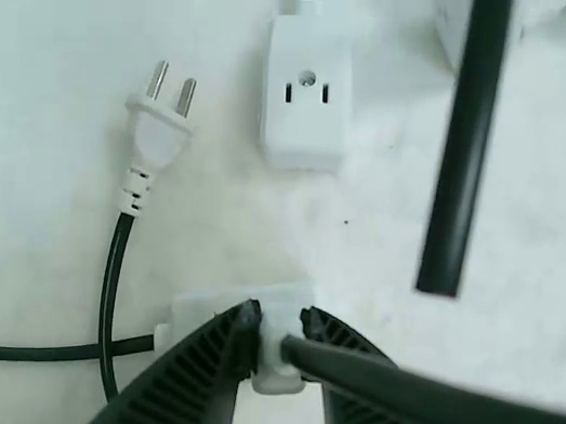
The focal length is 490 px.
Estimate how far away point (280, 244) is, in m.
0.172
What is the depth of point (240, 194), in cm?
17.6
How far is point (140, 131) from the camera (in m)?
0.162
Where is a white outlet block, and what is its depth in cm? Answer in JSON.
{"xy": [305, 91], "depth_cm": 16.0}
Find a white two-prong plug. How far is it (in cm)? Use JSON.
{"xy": [159, 118], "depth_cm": 16.5}
